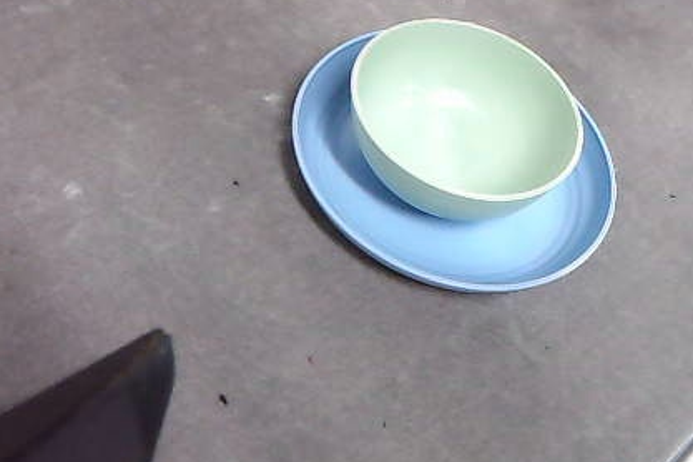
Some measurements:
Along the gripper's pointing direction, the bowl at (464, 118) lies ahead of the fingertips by 36 centimeters.
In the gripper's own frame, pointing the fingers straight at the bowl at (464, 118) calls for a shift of 1 centimeter to the right and 7 centimeters down.
